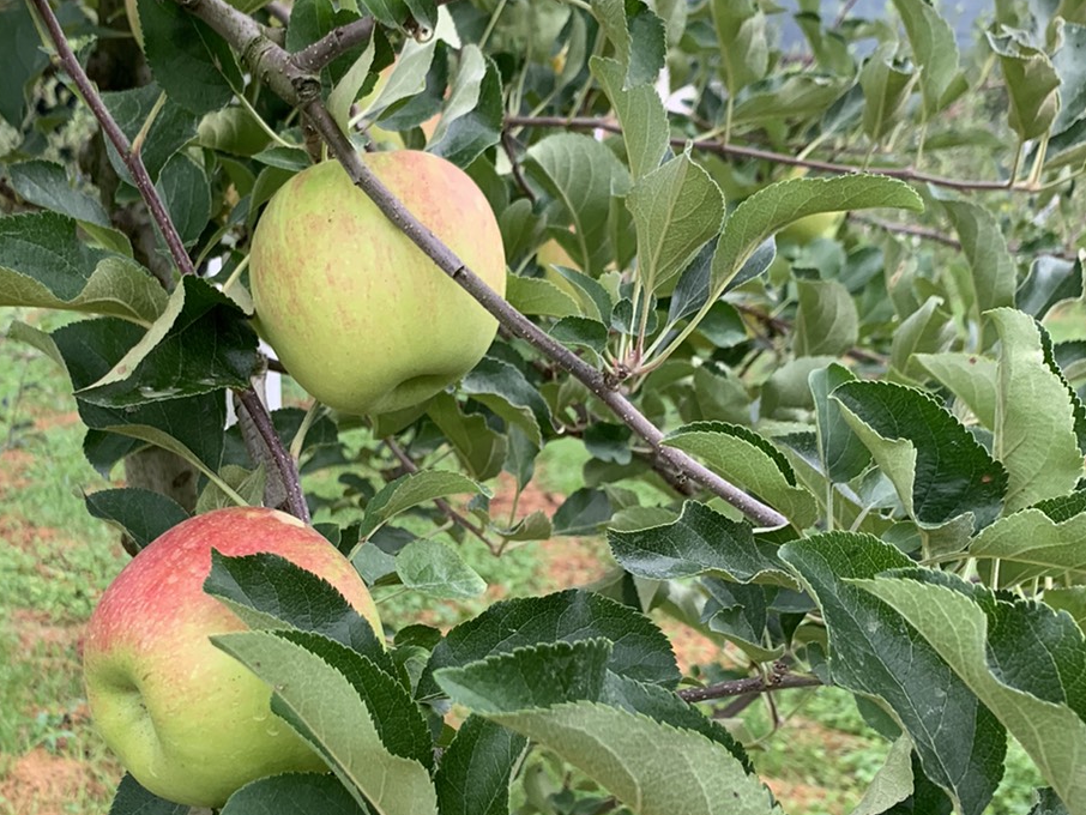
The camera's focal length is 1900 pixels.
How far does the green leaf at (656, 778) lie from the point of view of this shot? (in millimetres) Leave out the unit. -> 427
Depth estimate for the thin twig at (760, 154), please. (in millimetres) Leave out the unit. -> 826
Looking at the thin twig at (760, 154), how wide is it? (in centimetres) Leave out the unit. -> 0.4
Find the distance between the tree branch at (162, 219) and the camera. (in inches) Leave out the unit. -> 22.9
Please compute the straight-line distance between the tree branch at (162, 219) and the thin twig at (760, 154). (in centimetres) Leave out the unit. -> 34.8
